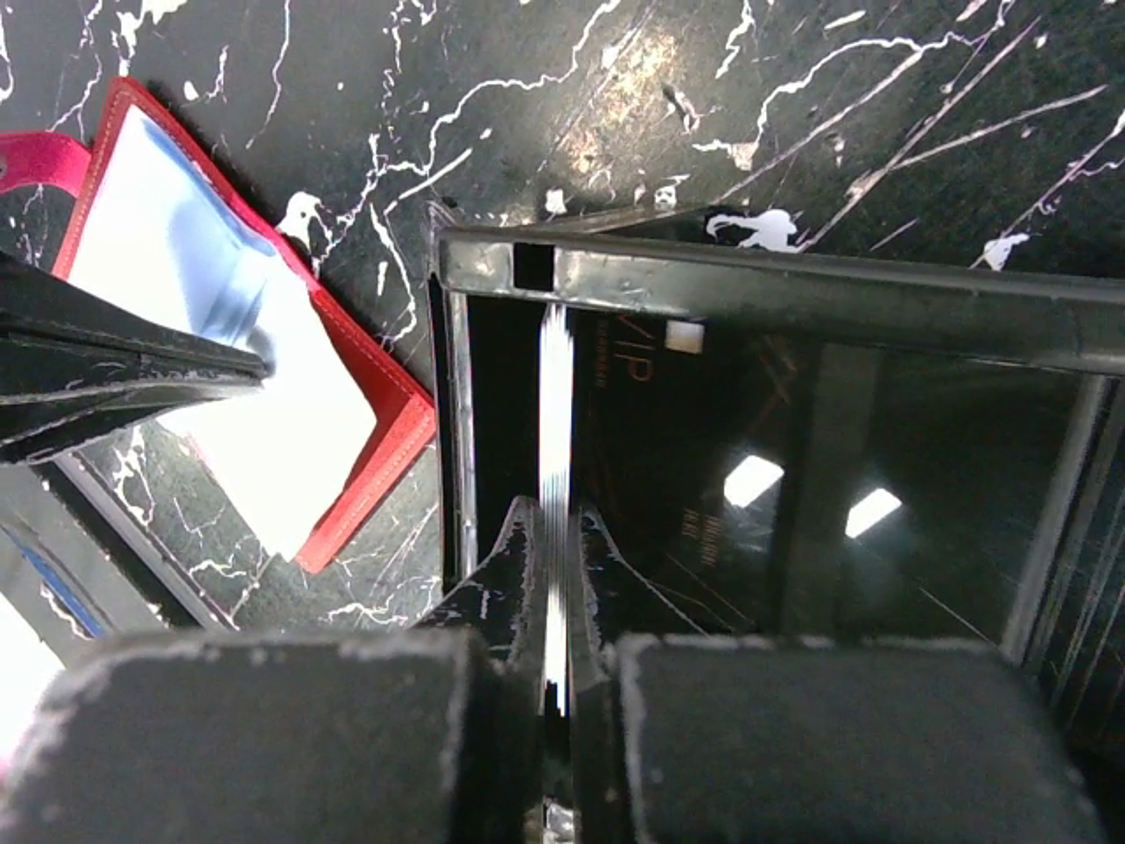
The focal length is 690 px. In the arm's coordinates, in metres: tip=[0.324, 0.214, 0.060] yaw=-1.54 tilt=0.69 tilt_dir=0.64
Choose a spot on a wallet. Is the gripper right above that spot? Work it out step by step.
Wallet: pixel (53, 159)
Spot straight below the gripper: (631, 455)
Offset right in the picture ≈ -0.216 m
Offset up in the picture ≈ 0.082 m
Picture right, in the arm's axes = (cos(yaw), sin(yaw)) = (cos(-1.54), sin(-1.54)) = (0.031, -1.000)
Picture up, in the arm's axes = (-sin(yaw), cos(yaw)) = (1.000, 0.031)
Move = offset right × picture right + offset up × picture up = -0.216 × (0.031, -1.000) + 0.082 × (1.000, 0.031) = (0.075, 0.219) m
Target = tip + move = (0.324, 0.214) + (0.075, 0.219) = (0.399, 0.433) m
Distance to move = √(0.075² + 0.219²) = 0.231 m
Lined up (within 0.02 m)? 0.231 ≥ 0.02, so no
